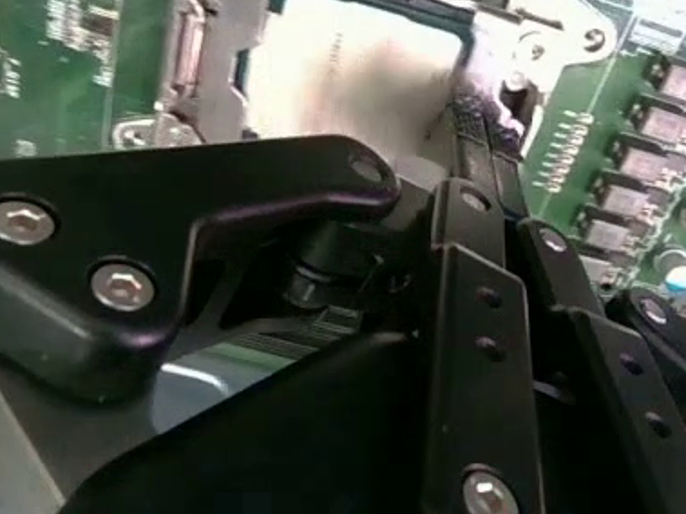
Operator: distance camera pixel (415, 172)
Robot: 0.130 metres
Operator: I need to know which of pixel (623, 335) and the cpu at (355, 66) is farther from the camera.
Robot: the cpu at (355, 66)
Operator: How far off is pixel (75, 422) from whoever took this picture?
Robot: 0.072 metres
Operator: Roughly how far is pixel (118, 250) from the cpu at (355, 66) in the actual scene?
Robot: 0.088 metres
Operator: Between pixel (118, 250) and pixel (647, 96), which is nearer the lens?
Robot: pixel (118, 250)
Operator: At what distance from the camera does pixel (451, 136) appear?
Robot: 0.146 metres
Operator: Report the point-to-point distance between pixel (75, 422) and pixel (647, 96).
Robot: 0.135 metres
Operator: Camera distance of pixel (20, 105)?
Robot: 0.174 metres
